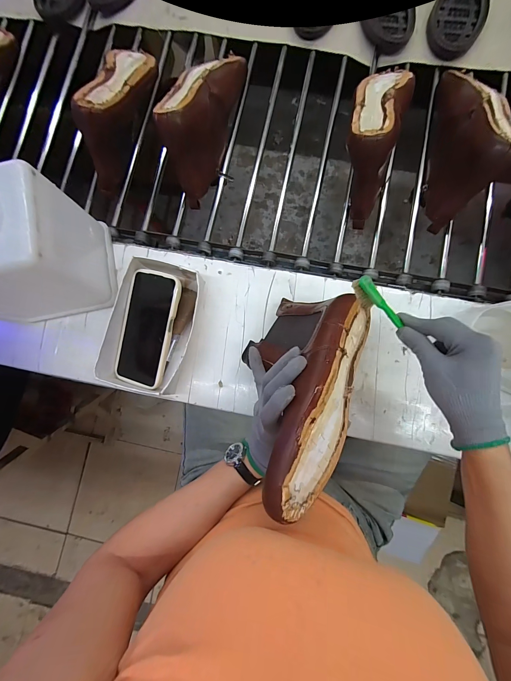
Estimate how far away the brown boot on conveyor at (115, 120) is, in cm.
48.1
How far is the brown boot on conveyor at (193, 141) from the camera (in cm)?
46.9
